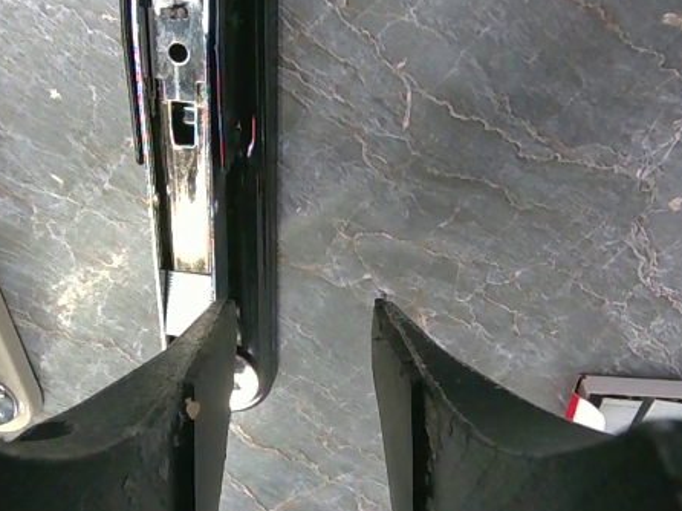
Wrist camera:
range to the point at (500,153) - 15 cm
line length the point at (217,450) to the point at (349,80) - 9 cm
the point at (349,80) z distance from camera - 15 cm
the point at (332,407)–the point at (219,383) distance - 10 cm
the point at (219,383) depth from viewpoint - 12 cm
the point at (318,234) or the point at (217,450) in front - the point at (217,450)
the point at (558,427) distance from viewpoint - 8 cm
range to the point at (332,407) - 21 cm
